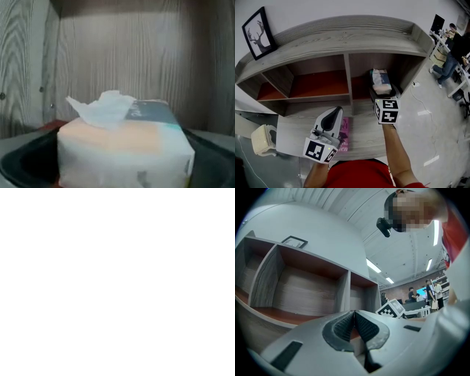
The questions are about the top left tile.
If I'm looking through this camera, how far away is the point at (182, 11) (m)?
~0.146 metres
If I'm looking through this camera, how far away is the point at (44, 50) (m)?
~0.172 metres
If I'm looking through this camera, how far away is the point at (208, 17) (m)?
~0.131 metres
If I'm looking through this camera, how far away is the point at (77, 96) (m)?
~0.204 metres
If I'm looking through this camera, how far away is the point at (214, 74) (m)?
~0.138 metres
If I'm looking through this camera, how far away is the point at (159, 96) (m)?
~0.178 metres
